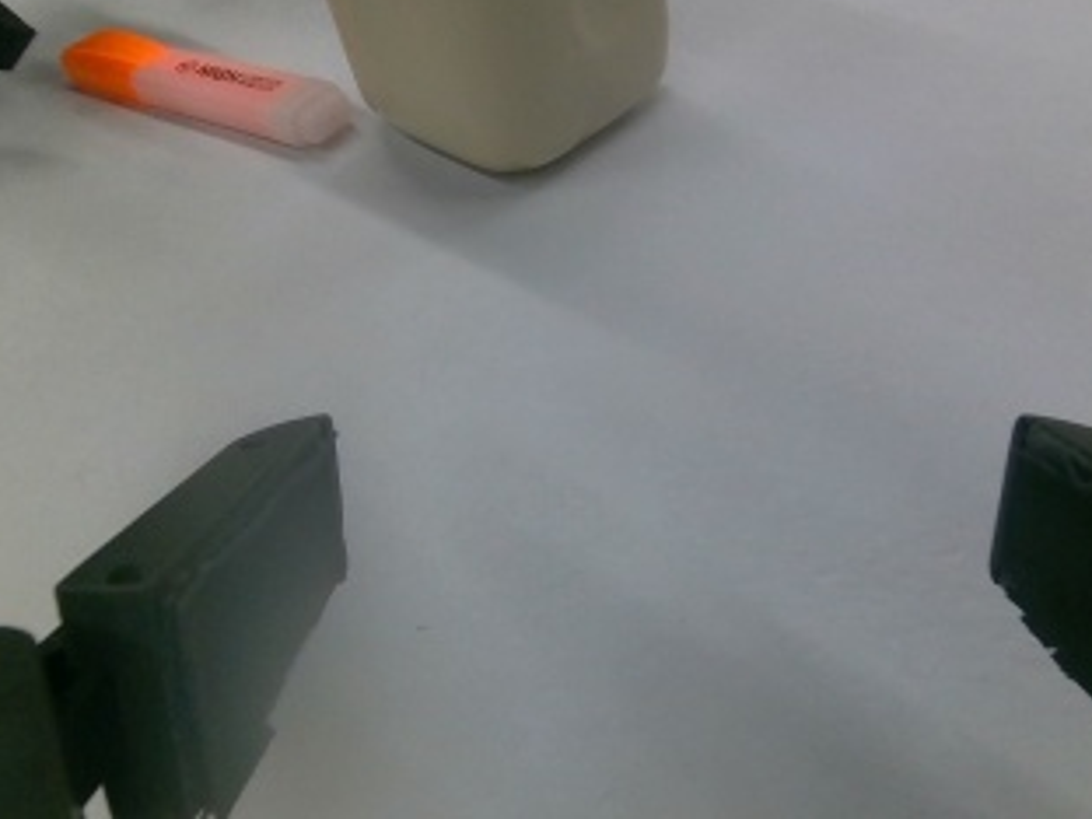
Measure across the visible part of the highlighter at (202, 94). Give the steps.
True size: about 2.2 cm
Opposite edges: (196, 121), (213, 56)
Size in the image = sqrt((213 - 196)^2 + (121 - 56)^2) = 67 px
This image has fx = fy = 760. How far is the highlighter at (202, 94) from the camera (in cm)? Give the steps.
Depth = focal length * true size / size in the image = 760 * 2.2 / 67 = 25.0 cm
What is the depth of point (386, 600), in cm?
14.5
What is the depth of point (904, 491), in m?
0.152
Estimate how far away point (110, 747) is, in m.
0.061
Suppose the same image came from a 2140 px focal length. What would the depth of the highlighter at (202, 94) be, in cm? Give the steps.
Depth = focal length * true size / size in the image = 2140 * 2.2 / 67 = 70.3 cm
